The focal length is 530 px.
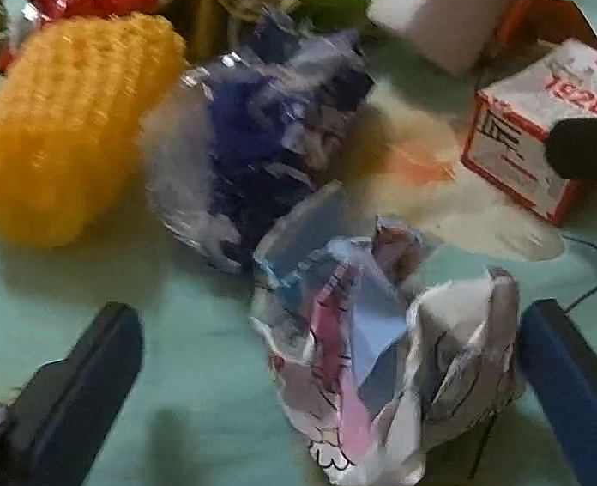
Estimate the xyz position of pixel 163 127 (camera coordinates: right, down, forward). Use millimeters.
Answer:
(-39, -33, 151)

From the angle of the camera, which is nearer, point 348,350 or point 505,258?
point 348,350

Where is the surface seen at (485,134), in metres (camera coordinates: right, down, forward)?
(0.068, -0.038, 0.186)

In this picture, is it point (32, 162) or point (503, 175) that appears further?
point (503, 175)

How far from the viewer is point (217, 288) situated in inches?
6.40

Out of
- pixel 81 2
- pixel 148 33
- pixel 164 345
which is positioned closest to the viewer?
pixel 164 345

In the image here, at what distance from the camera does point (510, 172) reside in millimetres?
184

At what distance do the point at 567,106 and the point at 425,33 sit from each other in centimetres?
7.9

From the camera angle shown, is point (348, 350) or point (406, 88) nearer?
point (348, 350)

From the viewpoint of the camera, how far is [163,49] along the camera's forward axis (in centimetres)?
17.9

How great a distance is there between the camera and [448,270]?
0.547 ft

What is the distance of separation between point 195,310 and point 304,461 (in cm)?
5.5

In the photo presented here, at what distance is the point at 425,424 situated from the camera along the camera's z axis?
106 millimetres

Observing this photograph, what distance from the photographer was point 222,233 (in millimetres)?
153

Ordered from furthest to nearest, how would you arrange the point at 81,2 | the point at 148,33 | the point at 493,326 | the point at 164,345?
the point at 81,2, the point at 148,33, the point at 164,345, the point at 493,326

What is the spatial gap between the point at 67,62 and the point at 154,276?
0.263ft

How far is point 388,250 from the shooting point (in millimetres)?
139

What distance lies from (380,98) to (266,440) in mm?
154

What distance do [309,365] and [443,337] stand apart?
3.7 cm

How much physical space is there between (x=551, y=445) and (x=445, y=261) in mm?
68

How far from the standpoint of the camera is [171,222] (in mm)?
159

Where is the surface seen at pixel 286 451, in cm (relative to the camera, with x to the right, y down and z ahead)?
(-0.4, 5.3, 13.0)

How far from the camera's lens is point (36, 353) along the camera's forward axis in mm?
145
